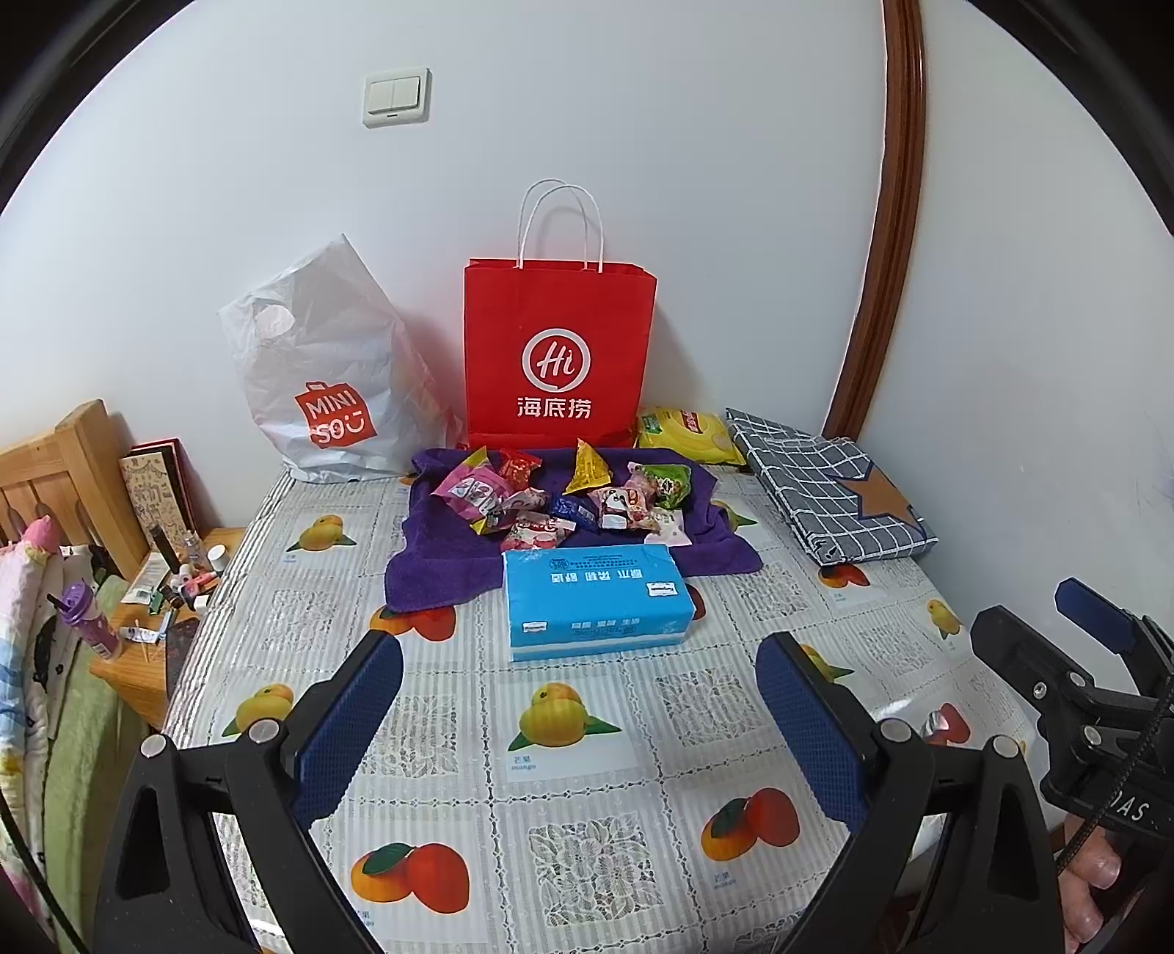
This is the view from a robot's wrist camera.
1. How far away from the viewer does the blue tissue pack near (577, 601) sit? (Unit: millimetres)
Roughly 360 millimetres from the viewpoint.
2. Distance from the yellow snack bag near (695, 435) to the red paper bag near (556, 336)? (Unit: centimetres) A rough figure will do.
27 centimetres
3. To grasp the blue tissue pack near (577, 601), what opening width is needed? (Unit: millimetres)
It measures about 93 millimetres.
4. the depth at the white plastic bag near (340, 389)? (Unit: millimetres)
The depth is 466 millimetres.
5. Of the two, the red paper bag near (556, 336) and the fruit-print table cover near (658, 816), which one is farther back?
The red paper bag, by depth.
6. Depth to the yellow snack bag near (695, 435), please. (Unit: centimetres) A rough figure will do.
It's 67 centimetres away.
